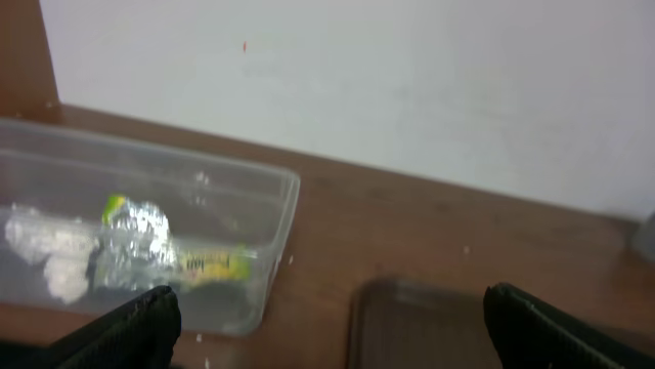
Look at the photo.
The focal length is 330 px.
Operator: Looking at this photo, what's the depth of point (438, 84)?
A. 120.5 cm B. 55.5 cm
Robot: B. 55.5 cm
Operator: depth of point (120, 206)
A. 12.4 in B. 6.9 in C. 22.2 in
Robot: A. 12.4 in
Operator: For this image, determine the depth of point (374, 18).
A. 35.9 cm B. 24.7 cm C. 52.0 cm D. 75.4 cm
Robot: C. 52.0 cm
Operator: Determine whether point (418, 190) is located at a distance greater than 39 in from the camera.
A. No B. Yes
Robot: A. No
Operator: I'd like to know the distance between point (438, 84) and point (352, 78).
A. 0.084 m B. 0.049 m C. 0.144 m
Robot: C. 0.144 m
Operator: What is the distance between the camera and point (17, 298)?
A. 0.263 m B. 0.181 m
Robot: A. 0.263 m
